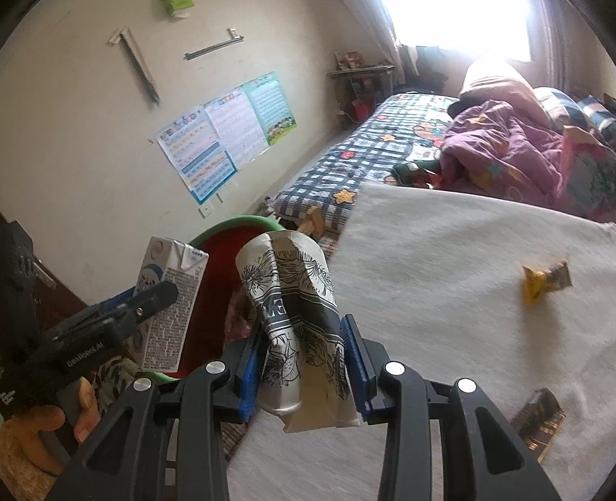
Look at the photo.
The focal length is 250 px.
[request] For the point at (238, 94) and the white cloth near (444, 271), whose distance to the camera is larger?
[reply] The point at (238, 94) is further.
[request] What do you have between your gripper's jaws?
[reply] A crumpled wrapper with black-and-white floral drawings
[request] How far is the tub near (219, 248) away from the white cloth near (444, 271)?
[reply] Roughly 317mm.
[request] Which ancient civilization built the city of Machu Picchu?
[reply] The Inca
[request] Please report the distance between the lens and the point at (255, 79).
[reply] I'd say 1567mm.
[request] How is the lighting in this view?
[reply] Bright daylight from the window at the back washes out the glass, while the nearby gripper looks dark.
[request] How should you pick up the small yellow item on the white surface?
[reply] Pinch it gently from both sides
